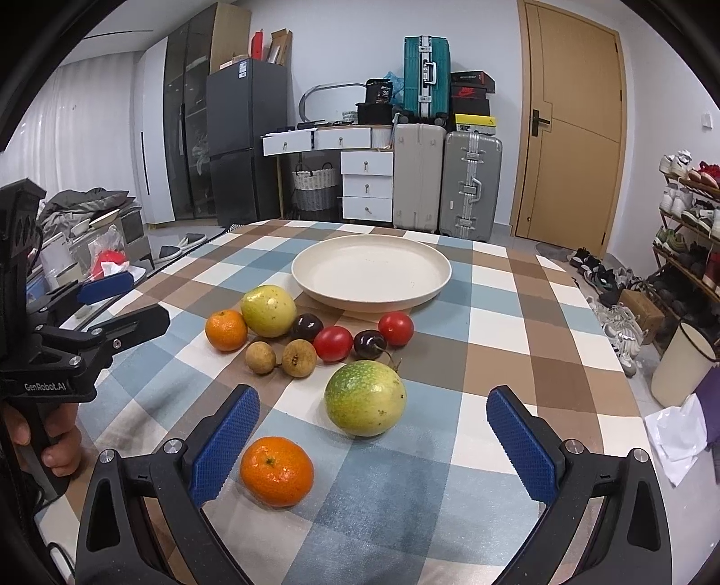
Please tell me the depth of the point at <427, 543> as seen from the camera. 13 centimetres.
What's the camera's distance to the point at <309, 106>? 206 centimetres.
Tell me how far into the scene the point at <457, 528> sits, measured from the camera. 14 centimetres.
